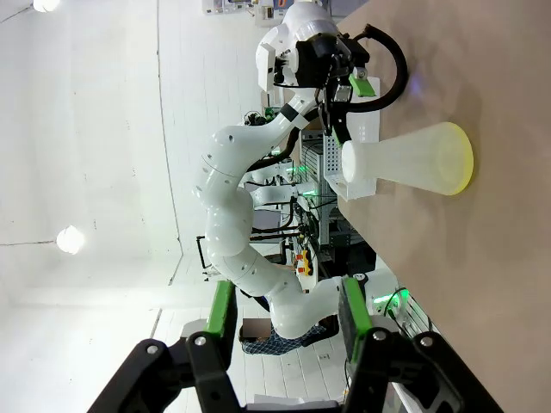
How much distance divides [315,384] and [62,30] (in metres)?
5.447

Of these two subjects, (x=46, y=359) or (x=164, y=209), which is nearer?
(x=46, y=359)

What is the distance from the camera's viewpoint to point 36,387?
209.1 cm

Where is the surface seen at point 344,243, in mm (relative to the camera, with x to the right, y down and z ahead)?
(461, 216, 2110)

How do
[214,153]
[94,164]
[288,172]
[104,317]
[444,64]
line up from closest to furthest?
[444,64]
[214,153]
[288,172]
[104,317]
[94,164]

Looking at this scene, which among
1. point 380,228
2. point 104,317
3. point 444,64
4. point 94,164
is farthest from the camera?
point 94,164

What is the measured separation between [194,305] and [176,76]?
3.034 m

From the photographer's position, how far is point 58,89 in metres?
3.457

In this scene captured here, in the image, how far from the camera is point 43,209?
390.4cm

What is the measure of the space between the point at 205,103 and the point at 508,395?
435.8cm

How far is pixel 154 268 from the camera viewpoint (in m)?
4.385

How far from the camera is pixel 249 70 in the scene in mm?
4050

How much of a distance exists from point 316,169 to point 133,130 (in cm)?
315.8

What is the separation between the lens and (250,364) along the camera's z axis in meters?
2.653

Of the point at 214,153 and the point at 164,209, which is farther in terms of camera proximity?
the point at 164,209

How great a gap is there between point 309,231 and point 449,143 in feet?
6.058

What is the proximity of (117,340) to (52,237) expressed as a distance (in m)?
2.355

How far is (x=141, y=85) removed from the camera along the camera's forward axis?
12.335ft

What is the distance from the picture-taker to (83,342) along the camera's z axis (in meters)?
2.850

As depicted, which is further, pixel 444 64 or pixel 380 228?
pixel 380 228

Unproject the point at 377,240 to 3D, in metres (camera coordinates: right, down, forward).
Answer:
(0.239, 0.069, 0.722)

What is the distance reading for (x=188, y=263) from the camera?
453.7 cm

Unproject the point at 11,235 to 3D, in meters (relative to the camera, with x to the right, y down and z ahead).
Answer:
(-4.153, 0.368, 3.571)
